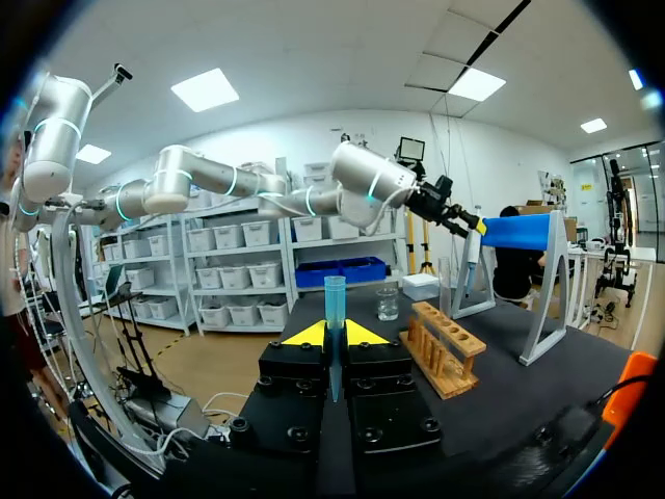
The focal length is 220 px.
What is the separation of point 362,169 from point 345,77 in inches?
81.58

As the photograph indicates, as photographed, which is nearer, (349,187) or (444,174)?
(349,187)

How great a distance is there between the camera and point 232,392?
45.06 inches

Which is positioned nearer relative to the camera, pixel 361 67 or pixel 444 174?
pixel 361 67

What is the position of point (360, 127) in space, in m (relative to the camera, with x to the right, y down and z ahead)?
(0.297, -1.481, 2.536)

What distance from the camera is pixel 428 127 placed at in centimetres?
255.7

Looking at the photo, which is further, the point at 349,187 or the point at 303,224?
the point at 303,224

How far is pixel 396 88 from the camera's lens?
2.021m

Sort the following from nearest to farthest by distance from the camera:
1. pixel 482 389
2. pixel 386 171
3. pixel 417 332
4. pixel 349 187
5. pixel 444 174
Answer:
pixel 482 389 → pixel 417 332 → pixel 386 171 → pixel 349 187 → pixel 444 174

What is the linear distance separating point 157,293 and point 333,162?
2.826 meters

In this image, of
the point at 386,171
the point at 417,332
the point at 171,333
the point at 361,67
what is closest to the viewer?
the point at 417,332

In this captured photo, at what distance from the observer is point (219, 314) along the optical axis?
198.5cm

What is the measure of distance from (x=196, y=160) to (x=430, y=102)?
2885 millimetres

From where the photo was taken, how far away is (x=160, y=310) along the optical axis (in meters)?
2.047

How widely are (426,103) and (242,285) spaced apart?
3.113m

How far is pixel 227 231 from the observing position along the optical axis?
2.025m

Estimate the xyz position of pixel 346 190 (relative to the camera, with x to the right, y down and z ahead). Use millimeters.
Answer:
(23, -122, 508)

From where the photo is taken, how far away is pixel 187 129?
2.190 m

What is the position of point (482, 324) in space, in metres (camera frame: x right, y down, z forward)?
(0.372, 0.210, 0.440)

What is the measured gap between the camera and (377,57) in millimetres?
1482

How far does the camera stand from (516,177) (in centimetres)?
262.4

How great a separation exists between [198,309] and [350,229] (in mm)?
1908

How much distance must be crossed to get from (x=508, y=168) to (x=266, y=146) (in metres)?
3.706
